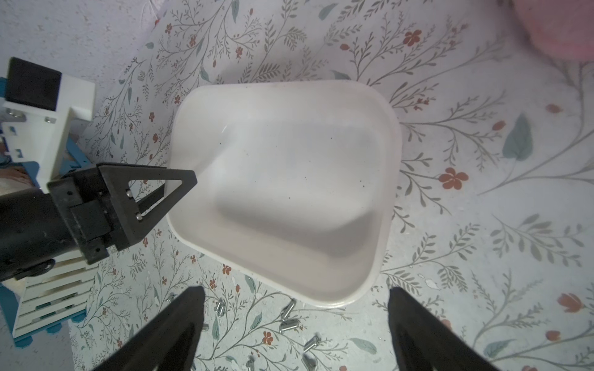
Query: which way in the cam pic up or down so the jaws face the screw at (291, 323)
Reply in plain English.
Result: Nudge it down.
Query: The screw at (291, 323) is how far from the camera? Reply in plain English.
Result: Roughly 241 mm from the viewpoint.
